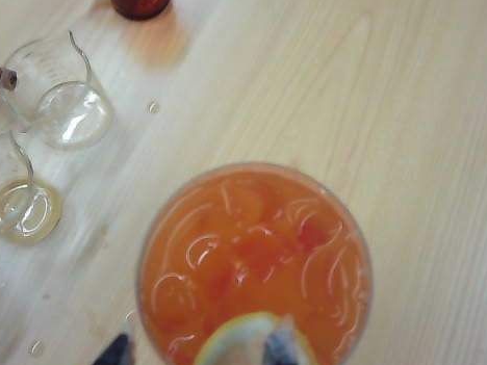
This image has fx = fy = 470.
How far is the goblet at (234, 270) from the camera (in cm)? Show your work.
Real span ≈ 6.9 cm
Edge pixels: (142, 270), (369, 272)
Span in pixels = √((369 − 142)² + (272 − 270)²) = 227 px
Distance = focal length × real span ÷ span in pixels = 470 × 6.9 ÷ 227 = 14.3 cm
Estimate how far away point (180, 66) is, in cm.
38.1
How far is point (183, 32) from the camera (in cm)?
39.2
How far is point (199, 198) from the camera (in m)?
0.153
